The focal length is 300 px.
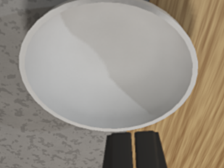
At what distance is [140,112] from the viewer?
0.216 meters

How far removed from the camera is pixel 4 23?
20.0 centimetres

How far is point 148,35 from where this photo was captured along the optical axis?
0.639 feet

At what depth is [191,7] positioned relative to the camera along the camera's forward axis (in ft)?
0.602

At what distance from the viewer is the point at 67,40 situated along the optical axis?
0.652ft

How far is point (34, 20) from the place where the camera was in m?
0.197

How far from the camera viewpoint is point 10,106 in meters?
0.254
